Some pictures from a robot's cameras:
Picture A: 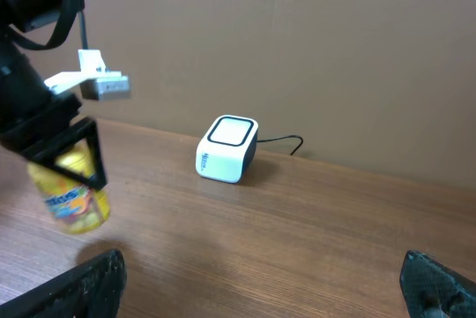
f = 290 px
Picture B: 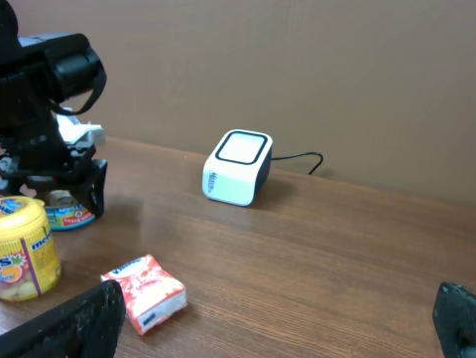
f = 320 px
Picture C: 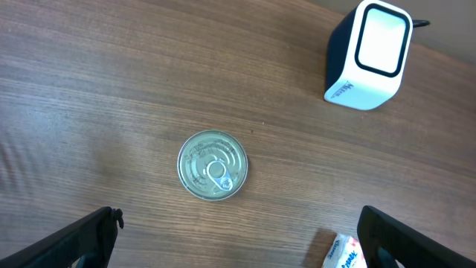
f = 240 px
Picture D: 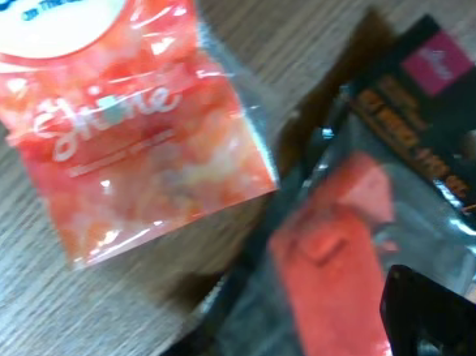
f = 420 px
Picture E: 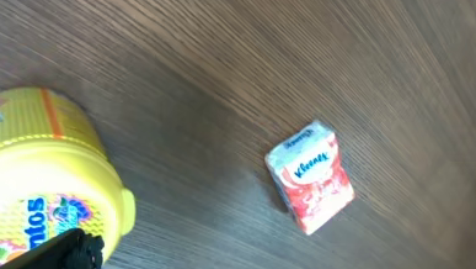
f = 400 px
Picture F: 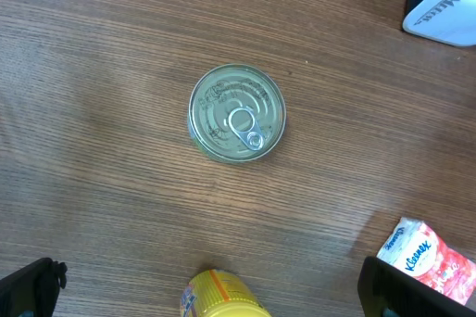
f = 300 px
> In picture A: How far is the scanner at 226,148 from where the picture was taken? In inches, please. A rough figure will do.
20
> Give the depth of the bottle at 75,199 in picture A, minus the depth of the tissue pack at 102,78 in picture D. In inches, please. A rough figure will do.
8
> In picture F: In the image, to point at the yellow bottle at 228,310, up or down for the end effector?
down
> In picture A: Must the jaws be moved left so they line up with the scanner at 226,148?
Yes.
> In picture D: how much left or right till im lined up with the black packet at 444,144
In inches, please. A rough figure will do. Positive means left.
-3
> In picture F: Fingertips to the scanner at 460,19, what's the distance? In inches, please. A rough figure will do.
13
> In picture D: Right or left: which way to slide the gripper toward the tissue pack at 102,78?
left
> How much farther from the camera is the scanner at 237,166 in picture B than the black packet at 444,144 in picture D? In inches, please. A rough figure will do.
15
